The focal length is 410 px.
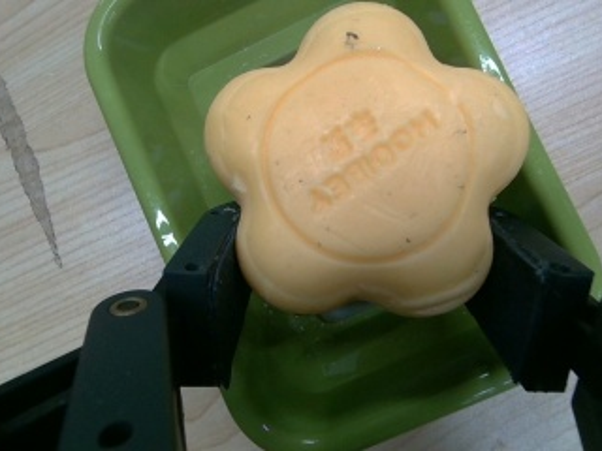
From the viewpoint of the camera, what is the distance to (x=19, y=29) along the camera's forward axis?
147mm

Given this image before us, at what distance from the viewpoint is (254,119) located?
6.4cm

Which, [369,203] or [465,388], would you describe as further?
[465,388]

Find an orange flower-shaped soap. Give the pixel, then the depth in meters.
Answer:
(367, 156), 0.062 meters

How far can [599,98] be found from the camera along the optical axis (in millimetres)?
121

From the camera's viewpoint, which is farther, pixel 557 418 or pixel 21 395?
pixel 557 418

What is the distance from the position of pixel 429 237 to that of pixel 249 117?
0.111ft

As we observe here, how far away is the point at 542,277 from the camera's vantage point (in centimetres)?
6.5

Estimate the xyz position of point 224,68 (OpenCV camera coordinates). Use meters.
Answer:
(-0.023, -0.047, 0.122)

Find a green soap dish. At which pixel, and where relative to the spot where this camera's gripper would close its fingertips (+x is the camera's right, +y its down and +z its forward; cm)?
[132, 85], offset (-5.6, -3.8, -0.6)

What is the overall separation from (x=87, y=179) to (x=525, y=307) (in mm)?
137

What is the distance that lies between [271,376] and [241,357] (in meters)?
0.01

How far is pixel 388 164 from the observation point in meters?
0.06

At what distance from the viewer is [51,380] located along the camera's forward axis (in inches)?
2.60

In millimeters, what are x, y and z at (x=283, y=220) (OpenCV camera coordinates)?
(-3, -1, 64)

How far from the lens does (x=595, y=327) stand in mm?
64

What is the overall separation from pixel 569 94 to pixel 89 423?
0.14 metres

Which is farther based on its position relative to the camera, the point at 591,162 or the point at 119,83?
the point at 591,162

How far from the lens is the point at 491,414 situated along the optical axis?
0.12 meters
